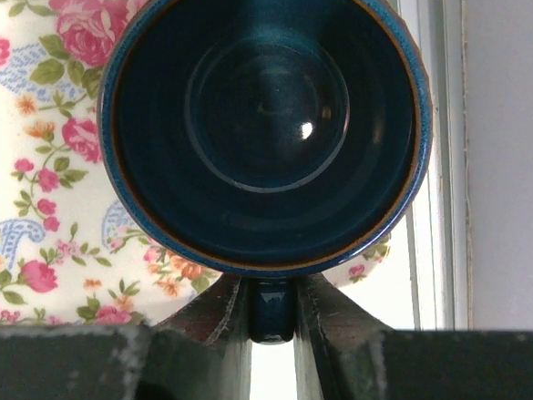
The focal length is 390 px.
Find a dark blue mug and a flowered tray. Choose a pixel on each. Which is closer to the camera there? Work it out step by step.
Dark blue mug: at (264, 112), depth ≈ 11.5 cm
Flowered tray: at (17, 247), depth ≈ 16.6 cm
Compare the depths: 11.5 < 16.6
Closer to the camera: dark blue mug
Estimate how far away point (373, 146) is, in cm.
10.8
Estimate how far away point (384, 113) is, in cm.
10.5
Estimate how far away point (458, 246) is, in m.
0.23
